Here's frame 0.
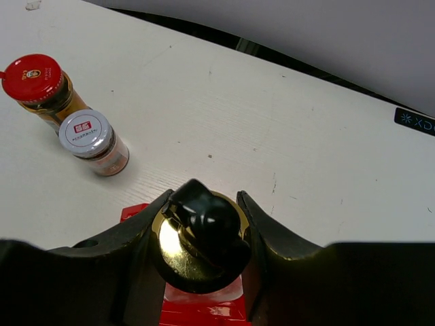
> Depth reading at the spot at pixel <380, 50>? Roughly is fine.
It's 42 cm away.
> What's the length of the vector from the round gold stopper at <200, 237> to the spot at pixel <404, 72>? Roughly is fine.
51 cm
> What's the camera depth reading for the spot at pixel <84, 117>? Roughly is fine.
About 34 cm from the camera.
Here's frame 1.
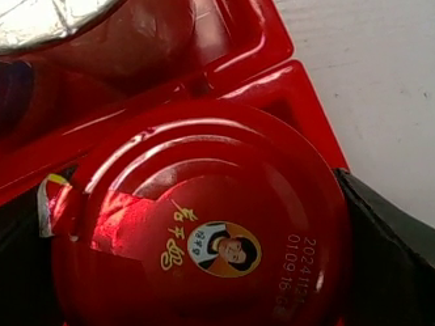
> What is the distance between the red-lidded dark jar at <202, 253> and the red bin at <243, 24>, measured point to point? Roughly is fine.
I'd say 10 cm.
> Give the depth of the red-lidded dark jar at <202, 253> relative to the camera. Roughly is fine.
I'd say 10 cm.
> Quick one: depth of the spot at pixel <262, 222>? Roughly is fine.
The spot at pixel <262, 222> sits about 11 cm away.
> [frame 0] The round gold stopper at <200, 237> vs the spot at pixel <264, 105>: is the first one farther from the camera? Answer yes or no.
no
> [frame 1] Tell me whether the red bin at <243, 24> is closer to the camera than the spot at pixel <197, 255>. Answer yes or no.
no
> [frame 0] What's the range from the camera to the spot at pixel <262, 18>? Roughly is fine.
Approximately 47 cm.
